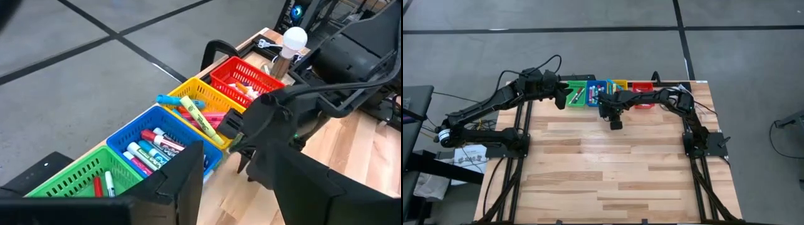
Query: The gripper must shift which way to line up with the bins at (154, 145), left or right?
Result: Left.
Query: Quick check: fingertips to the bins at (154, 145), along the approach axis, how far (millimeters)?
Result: 269 millimetres.
